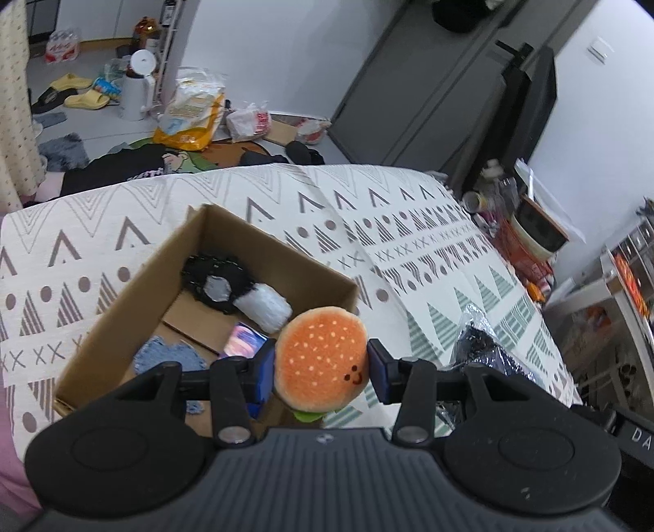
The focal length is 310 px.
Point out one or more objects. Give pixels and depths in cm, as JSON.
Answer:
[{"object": "open box", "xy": [123, 307], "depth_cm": 17.0}, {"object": "plush burger", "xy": [321, 360], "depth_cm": 12.4}, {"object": "blue pack", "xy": [245, 342], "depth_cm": 24.6}, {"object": "white roll", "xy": [264, 307], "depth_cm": 26.5}, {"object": "patterned cloth", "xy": [266, 205], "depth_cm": 39.8}]

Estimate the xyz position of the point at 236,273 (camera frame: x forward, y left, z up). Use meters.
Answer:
(0.271, 0.079, 0.000)

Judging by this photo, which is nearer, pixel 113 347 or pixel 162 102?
pixel 113 347

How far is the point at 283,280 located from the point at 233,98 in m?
1.22

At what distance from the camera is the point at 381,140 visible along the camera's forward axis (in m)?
1.38

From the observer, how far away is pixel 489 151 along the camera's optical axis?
2.309ft

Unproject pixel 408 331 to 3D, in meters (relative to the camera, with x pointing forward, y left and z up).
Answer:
(0.363, -0.105, -0.072)

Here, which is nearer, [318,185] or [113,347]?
[113,347]

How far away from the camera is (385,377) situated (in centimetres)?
10.3

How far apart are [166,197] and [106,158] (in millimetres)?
683

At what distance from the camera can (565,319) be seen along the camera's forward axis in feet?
2.61

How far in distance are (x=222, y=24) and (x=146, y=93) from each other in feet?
1.33

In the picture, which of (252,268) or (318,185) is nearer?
(252,268)

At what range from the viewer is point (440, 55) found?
100.7cm

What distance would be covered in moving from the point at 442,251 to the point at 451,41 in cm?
110.6

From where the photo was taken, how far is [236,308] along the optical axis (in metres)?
0.28

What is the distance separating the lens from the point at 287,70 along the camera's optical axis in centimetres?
115.2

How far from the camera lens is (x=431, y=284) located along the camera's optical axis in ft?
1.50
